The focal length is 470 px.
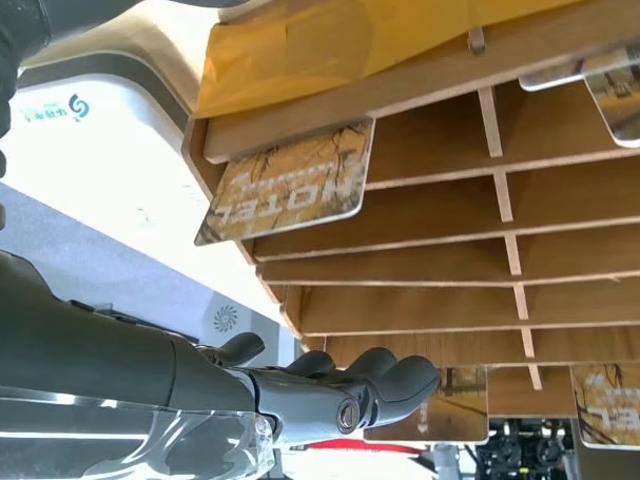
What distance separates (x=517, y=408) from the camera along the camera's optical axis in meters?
0.24

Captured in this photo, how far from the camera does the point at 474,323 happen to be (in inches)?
8.06

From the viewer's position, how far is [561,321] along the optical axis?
7.54 inches

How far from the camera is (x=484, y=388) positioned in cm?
21.9

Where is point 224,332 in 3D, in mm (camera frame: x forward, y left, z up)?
(1678, 343, -332)

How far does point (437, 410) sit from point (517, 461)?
2435 mm

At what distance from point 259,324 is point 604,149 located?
1.62 m

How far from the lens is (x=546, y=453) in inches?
89.61

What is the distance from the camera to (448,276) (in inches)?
7.40

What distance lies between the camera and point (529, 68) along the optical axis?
0.13 meters

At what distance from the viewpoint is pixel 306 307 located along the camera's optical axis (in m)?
0.24

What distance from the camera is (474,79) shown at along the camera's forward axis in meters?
0.13

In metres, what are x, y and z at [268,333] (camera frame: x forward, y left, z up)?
(1.728, 0.190, -0.345)

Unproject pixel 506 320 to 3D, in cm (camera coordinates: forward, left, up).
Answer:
(20.0, -7.9, -3.4)
